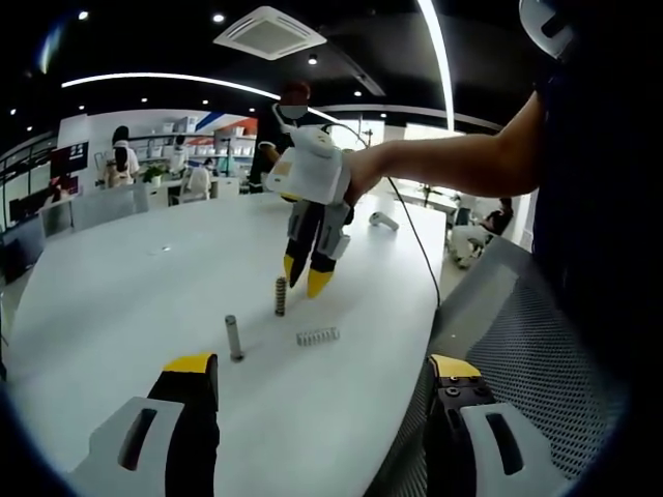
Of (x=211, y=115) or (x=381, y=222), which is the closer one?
(x=381, y=222)

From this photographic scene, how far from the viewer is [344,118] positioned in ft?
17.191

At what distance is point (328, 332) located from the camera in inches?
10.84

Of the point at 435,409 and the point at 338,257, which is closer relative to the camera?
the point at 435,409

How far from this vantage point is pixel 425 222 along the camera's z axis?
3.817 ft

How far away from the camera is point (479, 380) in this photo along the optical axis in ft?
0.228

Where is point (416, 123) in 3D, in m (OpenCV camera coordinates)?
(2.221, -3.353, 4.450)

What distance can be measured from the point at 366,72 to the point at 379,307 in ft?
15.096

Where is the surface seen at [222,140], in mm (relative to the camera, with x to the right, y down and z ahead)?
(-2093, -2297, 3505)

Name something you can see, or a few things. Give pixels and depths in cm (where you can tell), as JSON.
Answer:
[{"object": "bare metal pin", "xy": [233, 338], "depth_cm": 19.9}, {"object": "mesh chair", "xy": [539, 342]}, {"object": "loose spring", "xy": [318, 335], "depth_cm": 26.8}]

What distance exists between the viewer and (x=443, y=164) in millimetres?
245

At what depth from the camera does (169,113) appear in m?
3.363

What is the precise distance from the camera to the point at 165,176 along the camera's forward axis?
104.26 inches

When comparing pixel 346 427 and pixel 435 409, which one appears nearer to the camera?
pixel 435 409

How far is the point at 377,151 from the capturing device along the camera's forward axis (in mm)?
258

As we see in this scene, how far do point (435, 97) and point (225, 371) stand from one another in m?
5.407

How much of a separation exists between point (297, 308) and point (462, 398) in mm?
278

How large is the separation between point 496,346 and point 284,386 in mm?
226
